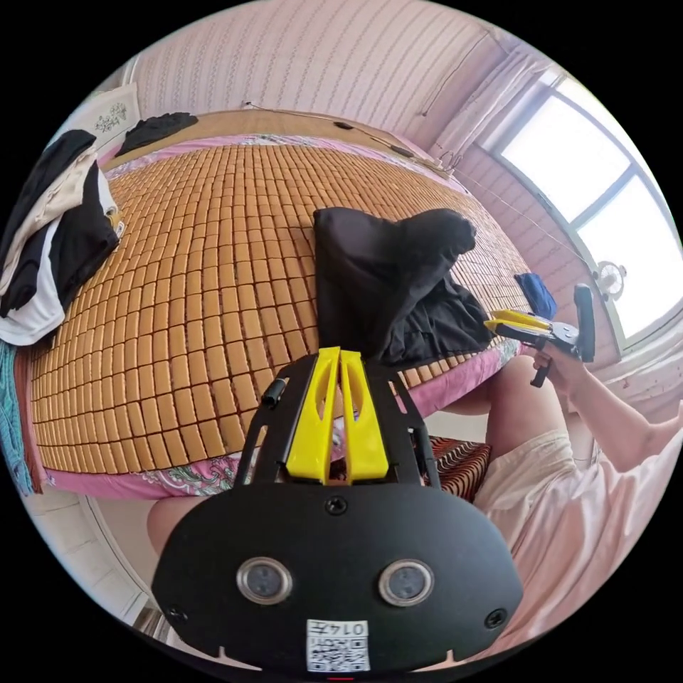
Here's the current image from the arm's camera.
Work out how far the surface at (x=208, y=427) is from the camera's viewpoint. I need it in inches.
7 inches.

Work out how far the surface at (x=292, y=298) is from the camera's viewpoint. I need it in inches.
11 inches.

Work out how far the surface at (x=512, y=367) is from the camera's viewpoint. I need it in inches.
15 inches.

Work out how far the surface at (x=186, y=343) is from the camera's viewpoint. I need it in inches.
8 inches.

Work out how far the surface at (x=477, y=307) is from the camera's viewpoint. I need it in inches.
15 inches.

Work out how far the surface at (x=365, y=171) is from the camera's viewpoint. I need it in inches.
20 inches.

